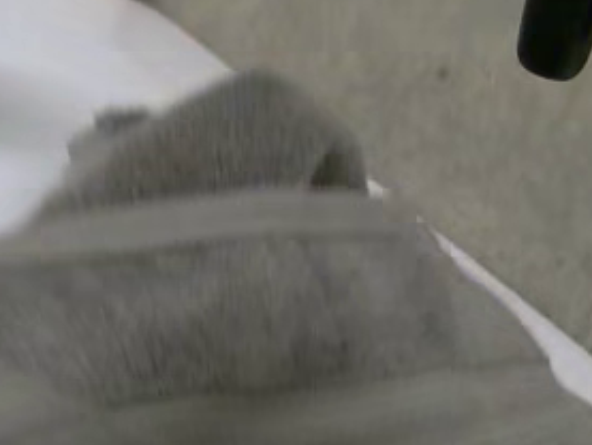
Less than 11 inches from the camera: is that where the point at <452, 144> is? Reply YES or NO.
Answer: NO
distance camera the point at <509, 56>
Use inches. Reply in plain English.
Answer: Maybe 24.6 inches.
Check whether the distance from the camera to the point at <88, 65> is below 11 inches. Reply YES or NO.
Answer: NO
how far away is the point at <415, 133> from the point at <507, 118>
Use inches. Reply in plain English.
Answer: Approximately 3.1 inches.
